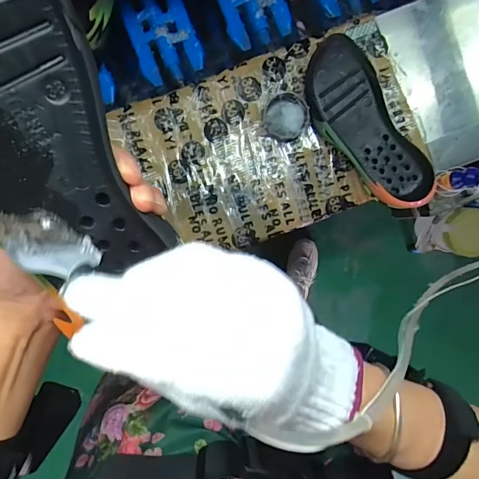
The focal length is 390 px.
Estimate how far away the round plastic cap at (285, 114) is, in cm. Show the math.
Endpoints: (285, 92), (285, 142)
Actual span ≈ 6.9 cm
Apparent span = 142 − 92 = 50 px
Depth = focal length × actual span ÷ apparent span = 390 × 6.9 ÷ 50 = 53.8 cm
